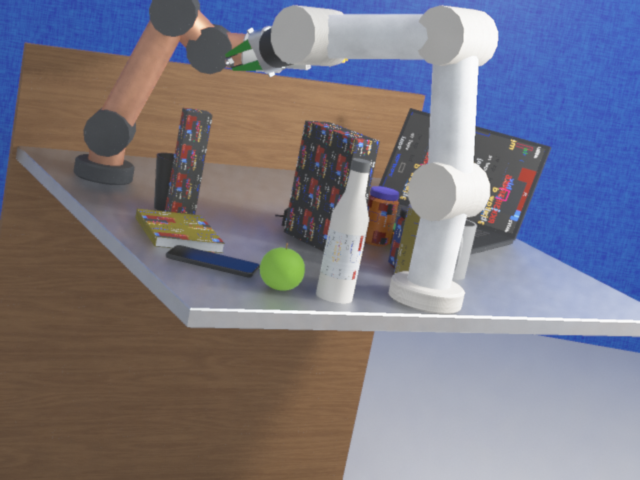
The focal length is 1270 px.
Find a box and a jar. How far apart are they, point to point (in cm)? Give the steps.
Box: pixel (188, 161), depth ≈ 233.8 cm
Jar: pixel (381, 215), depth ≈ 245.7 cm
Offset in the image plane ≈ 37.4 cm
Depth offset = 245.7 - 233.8 = 11.9 cm
Total distance = √(offset in the image plane² + depth offset²) = √(37.4² + 11.9²) = 39.2 cm
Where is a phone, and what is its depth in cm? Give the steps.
Pixel: (213, 260)
Edge pixels: (169, 250), (256, 271)
Apparent size = √((256 - 169)² + (271 - 250)²) = 89 px
Physical size ≈ 15.1 cm
Depth = focal length × physical size / apparent size = 1270 × 15.1 / 89 = 215.5 cm
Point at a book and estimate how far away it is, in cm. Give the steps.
Pixel: (178, 230)
Edge pixels: (142, 227), (217, 235)
Apparent size = √((217 - 142)² + (235 - 227)²) = 75 px
Physical size ≈ 13.3 cm
Depth = focal length × physical size / apparent size = 1270 × 13.3 / 75 = 225.2 cm
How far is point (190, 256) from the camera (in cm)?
212.0
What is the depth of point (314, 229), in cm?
237.3
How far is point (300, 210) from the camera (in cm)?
240.2
